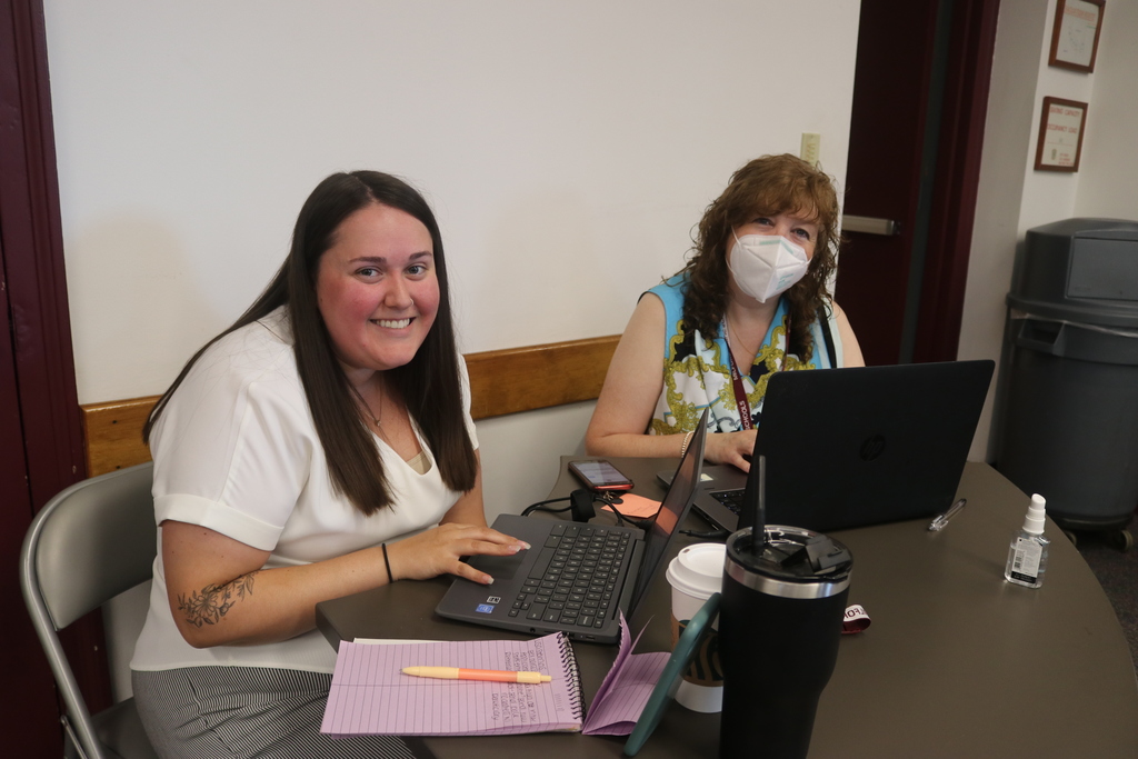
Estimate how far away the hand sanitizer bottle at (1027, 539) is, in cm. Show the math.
Edge pixels: (1041, 495), (1021, 586)
Real size ≈ 12.9 cm
Size in the image = √((1041 − 1021)² + (586 − 495)²) = 93 px
Focal length ≈ 780 px
Distance from the camera = focal length × real size ÷ size in the image = 780 × 12.9 ÷ 93 = 108.2 cm
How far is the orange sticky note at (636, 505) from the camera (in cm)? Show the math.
Edge pixels: (614, 500), (658, 511)
Real size ≈ 7.7 cm
Size in the image = √((658 − 614)² + (511 − 500)²) = 45 px
Distance from the camera = focal length × real size ÷ size in the image = 780 × 7.7 ÷ 45 = 133.5 cm
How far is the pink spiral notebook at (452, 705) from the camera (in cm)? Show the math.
Edge pixels: (327, 696), (581, 687)
Real size ≈ 25.7 cm
Size in the image = √((581 − 327)² + (696 − 687)²) = 254 px
Distance from the camera = focal length × real size ÷ size in the image = 780 × 25.7 ÷ 254 = 78.9 cm
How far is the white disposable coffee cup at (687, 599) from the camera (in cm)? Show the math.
Edge pixels: (695, 544), (692, 711)
Real size ≈ 16.8 cm
Size in the image = √((695 − 692)² + (711 − 544)²) = 167 px
Distance from the camera = focal length × real size ÷ size in the image = 780 × 16.8 ÷ 167 = 78.5 cm
